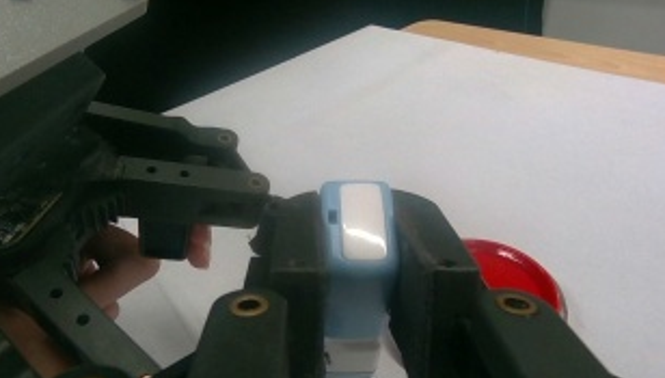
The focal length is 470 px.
The actual distance between the spot at [154, 126] and the spot at [581, 9] is close to 174.6cm.
The spot at [527, 96] and the spot at [238, 35] sit about 56.3cm from each other.
The camera depth at the spot at [238, 35] is 81.7cm.
Of the spot at [638, 102] and the spot at [232, 61], the camera is closer to the spot at [638, 102].
